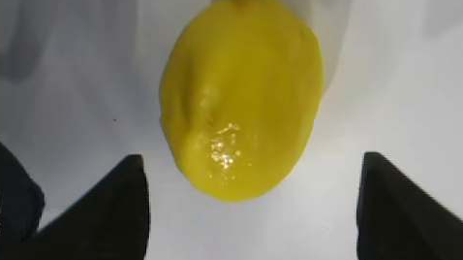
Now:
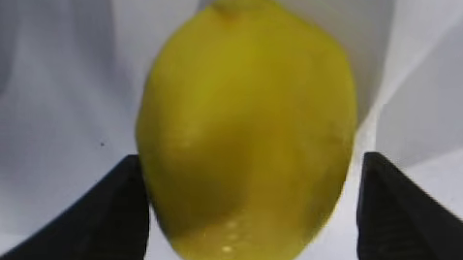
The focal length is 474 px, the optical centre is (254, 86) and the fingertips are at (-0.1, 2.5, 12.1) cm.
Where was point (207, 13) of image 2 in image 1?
[223, 1]
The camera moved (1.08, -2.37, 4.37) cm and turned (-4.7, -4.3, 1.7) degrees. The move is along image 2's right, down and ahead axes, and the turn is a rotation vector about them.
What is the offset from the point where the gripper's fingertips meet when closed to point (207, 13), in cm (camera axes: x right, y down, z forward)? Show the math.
Match in image 1: (223, 1)
Lens distortion: small
With the camera's turn undone = (223, 1) rotated by (4.7, 4.3, -1.7) degrees = (255, -39)
Shift in y = -39 − 13 = -52 px
Pixels from centre = -39 − 86 = -125 px
Depth = (focal length × move down − pixels from centre × move ahead) / shift = (474 × (-2.37) − (-125) × 4.37) / (-52) = (-1123.38 − (-546.25)) / (-52) = -577.13 / (-52) = 11.1 cm
Right of the camera = (x − centre x) × depth / focal length = (207 − 254) × 11.1 / 474 = -1.1 cm
Down from the camera = (y − centre y) × depth / focal length = (13 − 86) × 11.1 / 474 = -1.7 cm
Offset = (right, down, depth) − fingertips = (-1.1, -1.7, 11.1) − (-0.1, 2.5, 12.1) = (-1.0, -4.2, -1.0) cm
Would closing now pinch that exact spot? no
